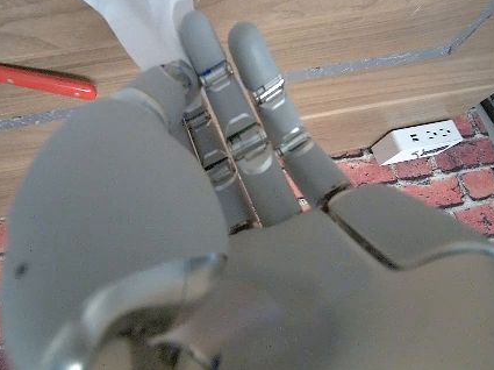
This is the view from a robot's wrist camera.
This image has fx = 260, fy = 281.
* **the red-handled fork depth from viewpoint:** 0.227 metres
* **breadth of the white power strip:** 0.066 metres
